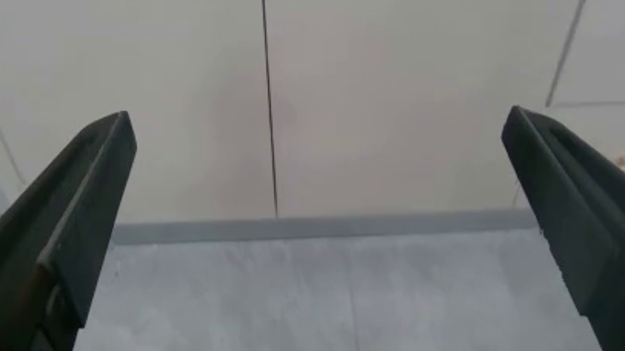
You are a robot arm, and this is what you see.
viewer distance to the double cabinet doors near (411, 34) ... 26 inches.
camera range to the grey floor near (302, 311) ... 35 inches.
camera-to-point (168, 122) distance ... 29 inches.
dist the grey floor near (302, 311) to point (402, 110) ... 15 inches.
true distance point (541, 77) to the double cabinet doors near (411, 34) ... 8 inches.
